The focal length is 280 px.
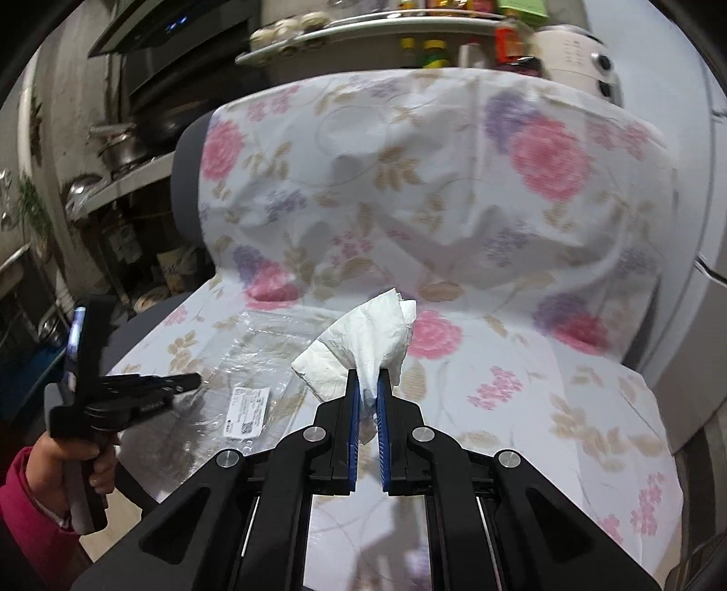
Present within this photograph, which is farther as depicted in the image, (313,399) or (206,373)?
(206,373)

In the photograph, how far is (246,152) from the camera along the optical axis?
356 mm

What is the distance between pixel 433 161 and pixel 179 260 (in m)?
1.150

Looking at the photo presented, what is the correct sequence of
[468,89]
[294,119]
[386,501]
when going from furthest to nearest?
[294,119] > [468,89] > [386,501]

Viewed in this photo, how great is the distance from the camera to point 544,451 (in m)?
0.196

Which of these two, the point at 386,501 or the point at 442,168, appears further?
the point at 442,168

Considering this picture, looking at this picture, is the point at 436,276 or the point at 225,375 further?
the point at 436,276

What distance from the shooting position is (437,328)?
358mm

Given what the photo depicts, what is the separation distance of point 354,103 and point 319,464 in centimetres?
37.6

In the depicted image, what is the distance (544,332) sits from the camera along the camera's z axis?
344 millimetres

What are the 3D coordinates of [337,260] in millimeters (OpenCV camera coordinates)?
(-39, -70, 385)

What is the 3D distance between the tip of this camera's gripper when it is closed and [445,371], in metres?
0.187

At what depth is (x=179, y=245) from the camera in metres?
1.069

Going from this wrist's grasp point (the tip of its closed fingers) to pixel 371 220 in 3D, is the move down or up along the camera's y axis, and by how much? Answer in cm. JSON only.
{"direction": "up", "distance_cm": 15.2}

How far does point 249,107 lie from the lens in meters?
0.339

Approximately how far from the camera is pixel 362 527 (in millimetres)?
160

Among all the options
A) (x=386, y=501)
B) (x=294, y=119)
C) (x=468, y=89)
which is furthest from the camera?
(x=294, y=119)

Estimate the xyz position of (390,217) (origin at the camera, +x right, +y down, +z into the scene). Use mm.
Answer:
(31, -117, 340)

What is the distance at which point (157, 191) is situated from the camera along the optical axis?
3.251 feet

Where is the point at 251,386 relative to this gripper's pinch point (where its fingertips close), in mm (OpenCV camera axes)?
(-124, 46, 147)

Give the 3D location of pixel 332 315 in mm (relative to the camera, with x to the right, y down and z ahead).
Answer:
(-48, 7, 404)

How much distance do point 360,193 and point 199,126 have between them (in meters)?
0.372

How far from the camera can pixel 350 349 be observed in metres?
0.134

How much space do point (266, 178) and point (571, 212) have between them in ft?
1.350

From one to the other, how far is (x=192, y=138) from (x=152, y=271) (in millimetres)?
1189

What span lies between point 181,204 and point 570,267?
2.165 ft

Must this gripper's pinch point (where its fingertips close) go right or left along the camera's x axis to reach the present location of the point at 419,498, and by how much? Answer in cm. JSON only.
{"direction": "right", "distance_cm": 4.0}
